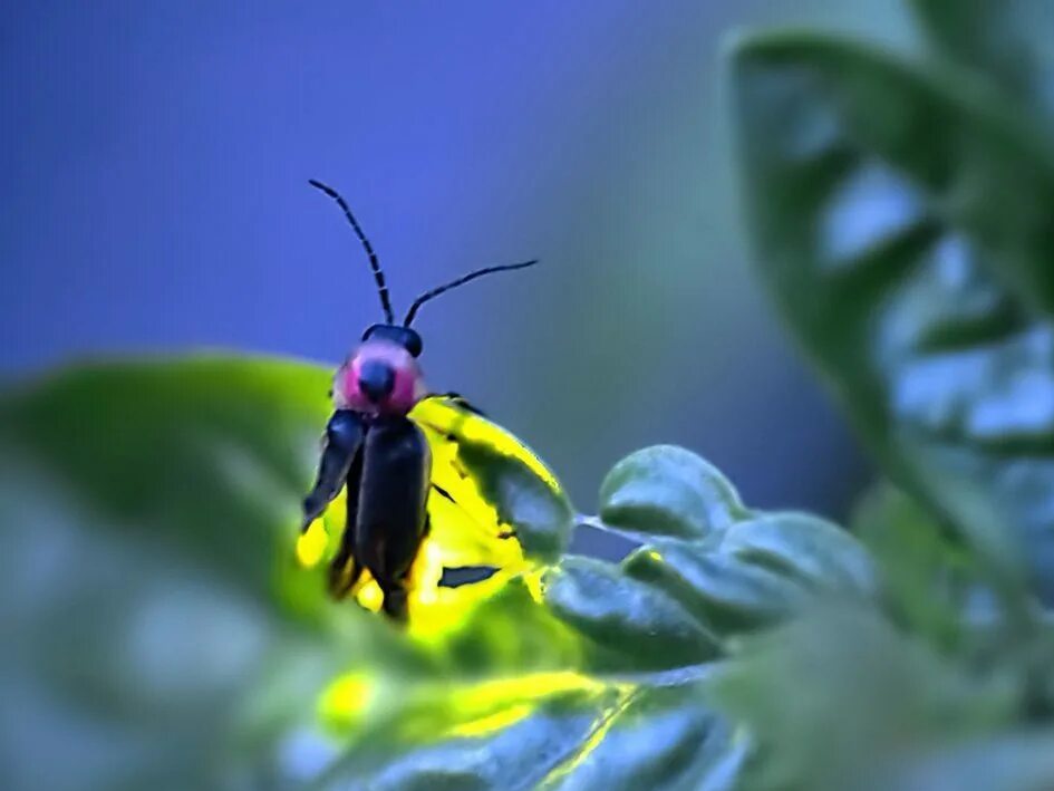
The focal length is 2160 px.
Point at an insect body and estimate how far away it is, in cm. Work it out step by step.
Pixel: (379, 446)
Opposite edges: (347, 205), (383, 610)
Apparent size = √((383 − 347)² + (610 − 205)²) = 407 px
True size ≈ 1.7 cm
Distance from the camera = focal length × true size ÷ apparent size = 2160 × 1.7 ÷ 407 = 9.0 cm
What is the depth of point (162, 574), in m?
0.069
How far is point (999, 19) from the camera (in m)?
0.063
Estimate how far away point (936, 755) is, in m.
0.059
